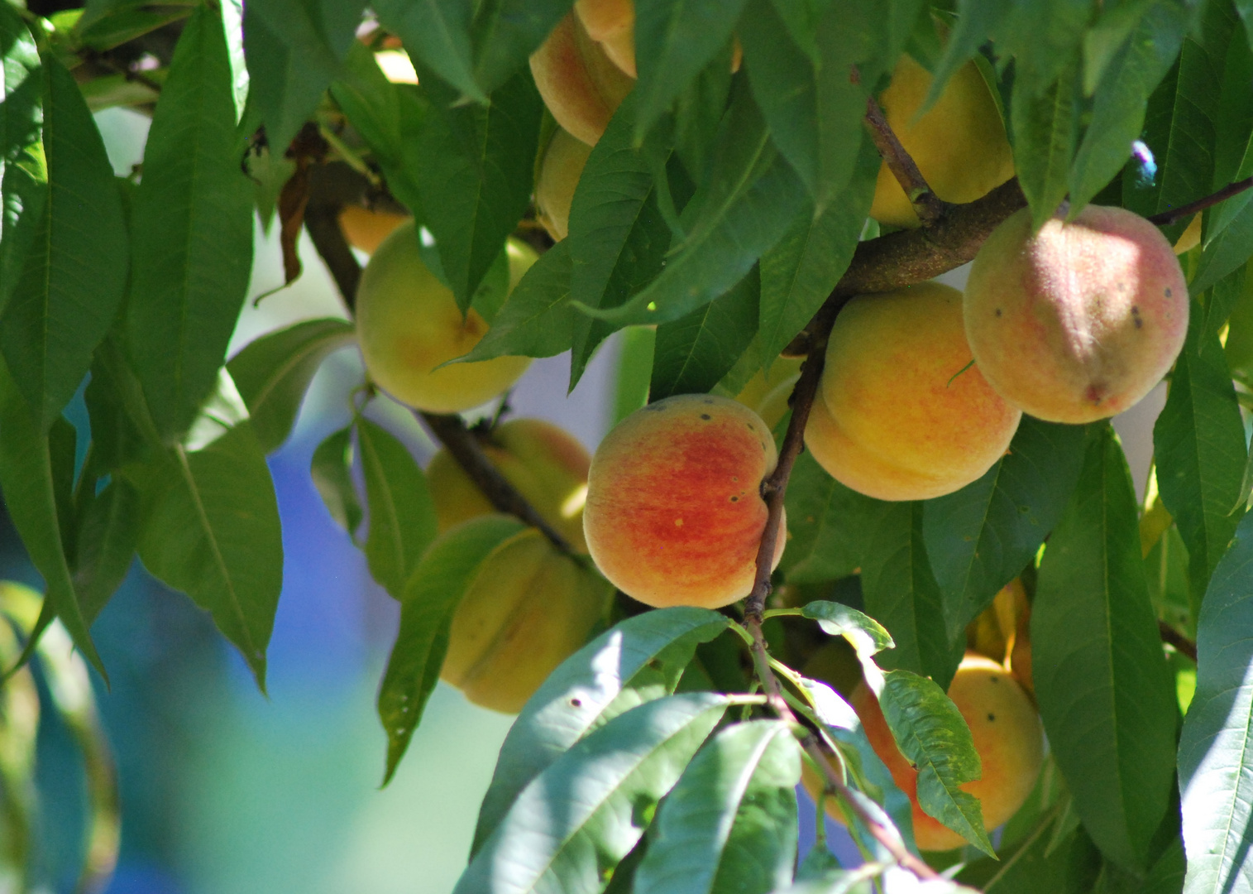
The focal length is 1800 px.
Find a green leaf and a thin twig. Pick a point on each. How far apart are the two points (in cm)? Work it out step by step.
Green leaf: pixel (1102, 662), depth: about 56.5 cm
Thin twig: pixel (904, 167), depth: about 45.9 cm
Gap in the image plane: about 16.0 cm
Depth gap = 56.5 - 45.9 = 10.6 cm
Straight-line distance = sqrt(gap in the image plane^2 + depth gap^2) = sqrt(16.0^2 + 10.6^2) = 19.2 cm
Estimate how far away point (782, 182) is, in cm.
41.0
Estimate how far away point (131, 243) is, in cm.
51.8
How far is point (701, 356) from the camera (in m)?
0.515
